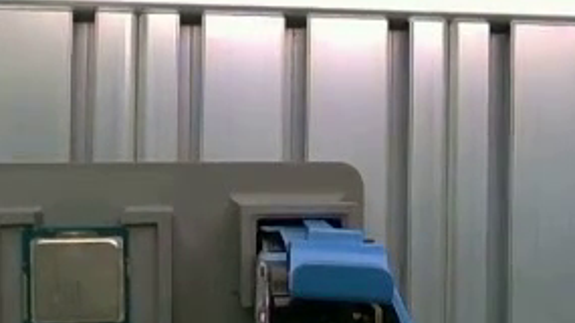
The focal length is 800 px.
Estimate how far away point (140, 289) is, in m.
0.281
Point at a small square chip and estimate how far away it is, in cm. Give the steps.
Location: (75, 269)
Endpoints: (27, 281), (126, 281)
Apparent size = 126 - 27 = 99 px
Actual size ≈ 3.4 cm
Distance from the camera = focal length * actual size / apparent size = 800 * 3.4 / 99 = 27.5 cm
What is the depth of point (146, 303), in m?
0.282
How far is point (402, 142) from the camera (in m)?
0.307
